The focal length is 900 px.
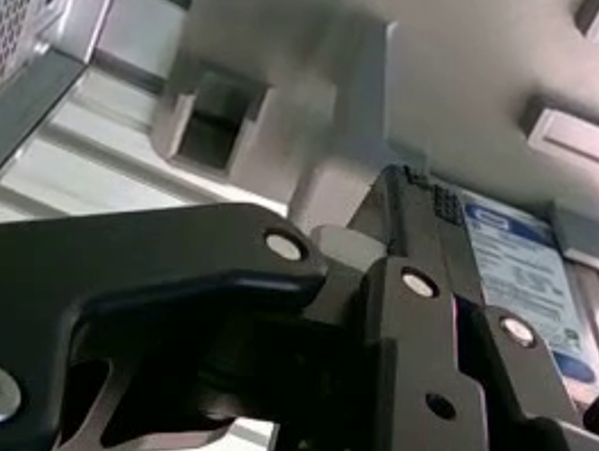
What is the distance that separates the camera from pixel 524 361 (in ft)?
0.40

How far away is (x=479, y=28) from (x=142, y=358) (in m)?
0.28

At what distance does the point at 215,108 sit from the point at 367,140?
131 mm

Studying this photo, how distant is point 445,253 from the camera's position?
14.8 cm

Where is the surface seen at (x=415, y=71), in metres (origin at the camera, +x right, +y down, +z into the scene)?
(0.047, -0.062, 0.366)

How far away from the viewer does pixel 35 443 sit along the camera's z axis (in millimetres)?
73

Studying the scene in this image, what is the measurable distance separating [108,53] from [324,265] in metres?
0.28

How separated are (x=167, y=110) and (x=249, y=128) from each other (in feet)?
0.19

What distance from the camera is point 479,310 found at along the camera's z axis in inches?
5.26

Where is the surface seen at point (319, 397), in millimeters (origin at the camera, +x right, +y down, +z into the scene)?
(3, 22, 114)

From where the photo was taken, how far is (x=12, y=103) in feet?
1.04

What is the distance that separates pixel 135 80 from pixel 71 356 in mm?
306

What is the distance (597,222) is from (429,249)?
0.857ft

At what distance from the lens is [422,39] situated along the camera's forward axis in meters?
0.36

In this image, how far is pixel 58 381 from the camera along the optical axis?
80 millimetres

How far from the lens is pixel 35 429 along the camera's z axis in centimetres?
7.4

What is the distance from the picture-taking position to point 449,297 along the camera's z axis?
0.412ft

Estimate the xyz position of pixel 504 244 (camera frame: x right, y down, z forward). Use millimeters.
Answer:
(81, 8, 351)
